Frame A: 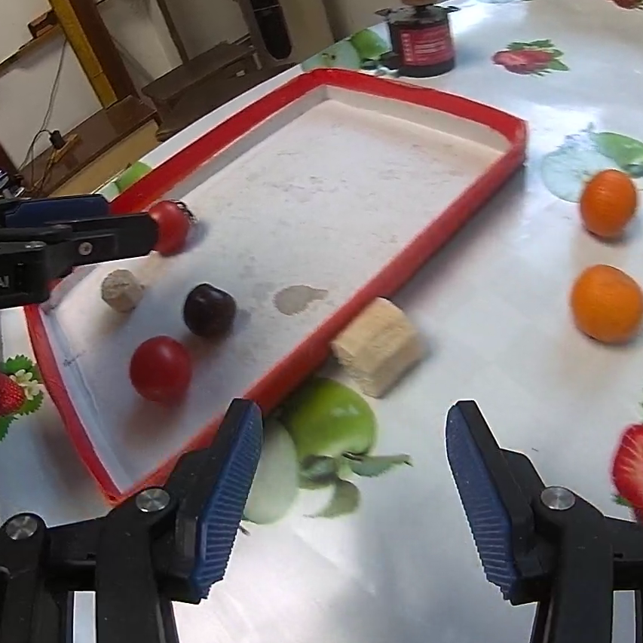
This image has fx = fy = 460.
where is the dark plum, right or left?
left

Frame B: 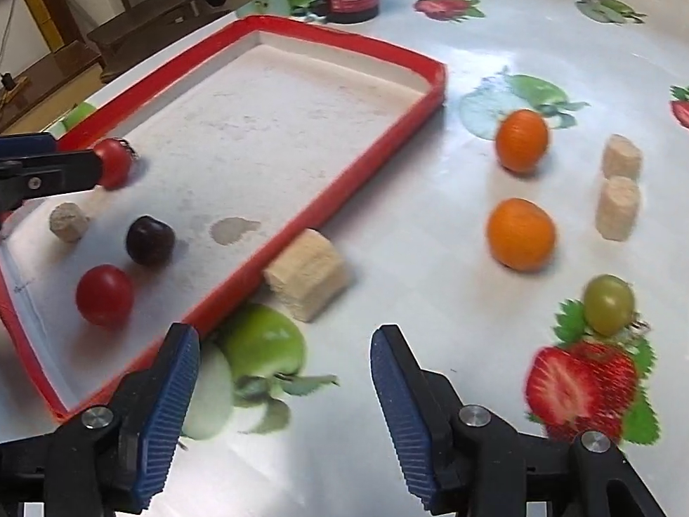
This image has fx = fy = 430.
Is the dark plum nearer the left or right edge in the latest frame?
left

